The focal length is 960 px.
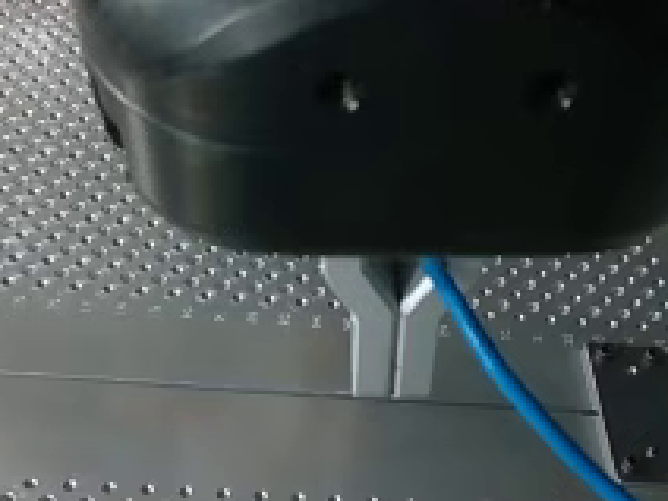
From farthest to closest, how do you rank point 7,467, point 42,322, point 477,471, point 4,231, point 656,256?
point 656,256 → point 4,231 → point 42,322 → point 477,471 → point 7,467

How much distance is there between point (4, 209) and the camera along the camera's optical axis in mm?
627

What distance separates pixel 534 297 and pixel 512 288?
0.015 m

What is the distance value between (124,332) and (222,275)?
0.245 feet

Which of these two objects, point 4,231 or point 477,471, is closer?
point 477,471

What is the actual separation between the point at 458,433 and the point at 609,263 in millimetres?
187

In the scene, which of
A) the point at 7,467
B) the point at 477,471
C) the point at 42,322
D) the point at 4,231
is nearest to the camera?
the point at 7,467

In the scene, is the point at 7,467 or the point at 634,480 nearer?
the point at 7,467

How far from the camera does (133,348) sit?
559 millimetres

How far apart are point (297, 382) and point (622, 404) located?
193mm

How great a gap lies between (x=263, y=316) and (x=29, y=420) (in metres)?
0.151

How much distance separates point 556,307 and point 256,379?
20.4cm

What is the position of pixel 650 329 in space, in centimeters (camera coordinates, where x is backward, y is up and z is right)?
(-61.7, -5.1, 20.4)

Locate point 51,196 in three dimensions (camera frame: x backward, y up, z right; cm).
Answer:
(-64.0, 3.5, -18.7)

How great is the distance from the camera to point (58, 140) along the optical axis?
67.9 cm

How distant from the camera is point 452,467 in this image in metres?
0.527

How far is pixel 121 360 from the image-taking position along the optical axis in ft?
1.811

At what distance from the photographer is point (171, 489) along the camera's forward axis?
0.497 metres

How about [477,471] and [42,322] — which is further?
[42,322]

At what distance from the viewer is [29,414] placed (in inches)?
20.45

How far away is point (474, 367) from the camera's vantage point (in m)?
0.579

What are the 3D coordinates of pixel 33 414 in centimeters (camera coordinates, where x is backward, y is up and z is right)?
(-52.0, -9.0, -16.5)

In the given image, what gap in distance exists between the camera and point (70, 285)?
58.8 centimetres
